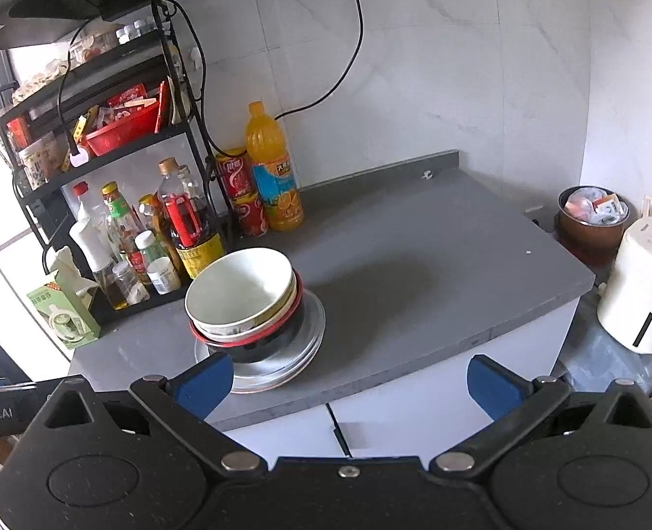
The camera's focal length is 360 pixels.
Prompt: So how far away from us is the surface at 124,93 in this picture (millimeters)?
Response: 612 millimeters or so.

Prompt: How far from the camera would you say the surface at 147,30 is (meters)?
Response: Somewhere near 0.484 meters.

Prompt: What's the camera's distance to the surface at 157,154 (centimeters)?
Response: Close to 72.8 centimeters.

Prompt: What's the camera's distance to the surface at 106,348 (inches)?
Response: The camera is 24.7 inches from the surface at 106,348.

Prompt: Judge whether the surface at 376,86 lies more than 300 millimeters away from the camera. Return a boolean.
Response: true

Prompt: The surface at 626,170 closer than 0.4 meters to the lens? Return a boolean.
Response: false

